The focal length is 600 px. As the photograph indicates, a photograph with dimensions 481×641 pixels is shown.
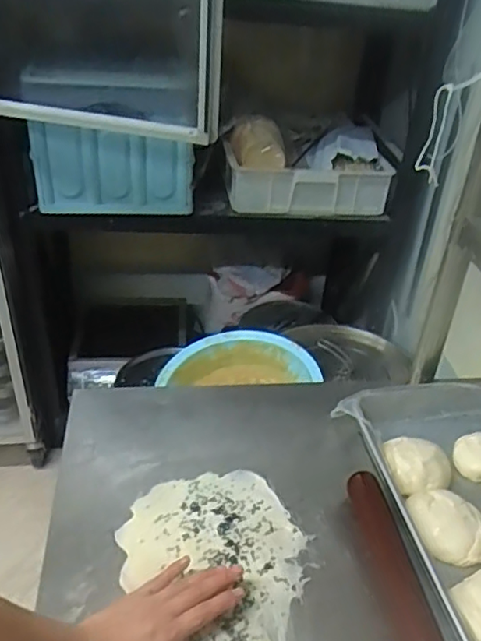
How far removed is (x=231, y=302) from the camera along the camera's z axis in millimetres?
2026

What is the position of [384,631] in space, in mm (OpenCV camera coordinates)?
(144, 312, 574)

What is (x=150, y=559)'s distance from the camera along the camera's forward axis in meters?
0.638

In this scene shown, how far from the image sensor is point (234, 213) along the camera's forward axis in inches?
58.45

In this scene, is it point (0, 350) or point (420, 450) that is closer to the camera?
point (420, 450)

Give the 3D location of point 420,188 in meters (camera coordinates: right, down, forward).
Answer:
(0.463, -0.338, 1.525)

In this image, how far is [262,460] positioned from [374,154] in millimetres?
875

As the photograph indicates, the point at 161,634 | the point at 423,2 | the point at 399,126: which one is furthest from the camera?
the point at 399,126

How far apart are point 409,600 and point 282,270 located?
5.163 feet

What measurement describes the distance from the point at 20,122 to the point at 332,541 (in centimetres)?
104.6

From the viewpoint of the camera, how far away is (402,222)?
5.369ft

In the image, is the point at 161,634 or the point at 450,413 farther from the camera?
the point at 450,413

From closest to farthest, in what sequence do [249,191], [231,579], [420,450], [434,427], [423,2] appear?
1. [231,579]
2. [420,450]
3. [434,427]
4. [423,2]
5. [249,191]

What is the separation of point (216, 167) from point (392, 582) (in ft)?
3.826

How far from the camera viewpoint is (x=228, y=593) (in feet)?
1.903

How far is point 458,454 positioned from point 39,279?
1288mm

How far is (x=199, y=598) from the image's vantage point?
573 millimetres

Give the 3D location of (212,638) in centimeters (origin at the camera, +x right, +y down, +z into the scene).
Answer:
(-2.7, 31.1, 56.9)

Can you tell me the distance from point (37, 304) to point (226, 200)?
2.135 feet

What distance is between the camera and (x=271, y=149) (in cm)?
146.1

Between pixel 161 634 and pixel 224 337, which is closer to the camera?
pixel 161 634

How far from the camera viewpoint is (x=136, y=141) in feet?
4.162

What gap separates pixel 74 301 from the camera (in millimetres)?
1780
